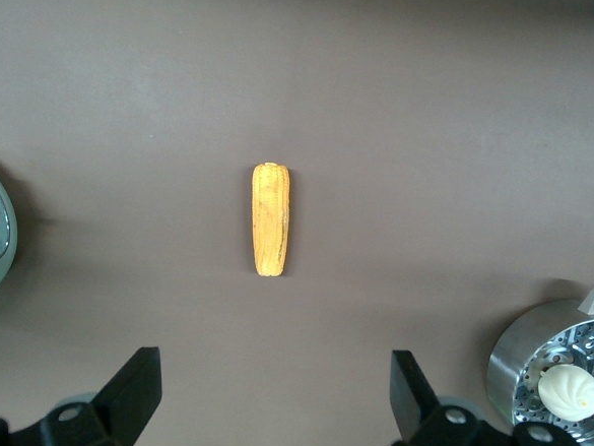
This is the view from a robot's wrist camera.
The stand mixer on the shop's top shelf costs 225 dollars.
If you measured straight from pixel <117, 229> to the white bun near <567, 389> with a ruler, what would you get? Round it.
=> 0.69m
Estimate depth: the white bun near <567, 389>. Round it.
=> 0.55m
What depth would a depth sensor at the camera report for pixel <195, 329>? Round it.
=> 0.60m
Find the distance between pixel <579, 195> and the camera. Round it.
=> 0.55m
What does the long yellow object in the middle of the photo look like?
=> A toy corn cob
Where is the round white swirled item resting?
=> It is inside the round metal container with holes in it.
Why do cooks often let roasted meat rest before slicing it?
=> Resting helps the meat keep more of its juices when it is cut.
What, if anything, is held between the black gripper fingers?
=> The gripper isn't holding anything.
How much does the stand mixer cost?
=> 225 dollars
